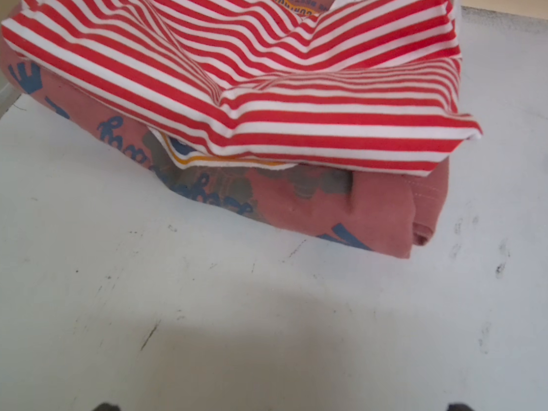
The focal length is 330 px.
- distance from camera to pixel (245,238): 18 centimetres
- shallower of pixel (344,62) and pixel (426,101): Pixel (426,101)
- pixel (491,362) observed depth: 15 centimetres
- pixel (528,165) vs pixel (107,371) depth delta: 8 centimetres
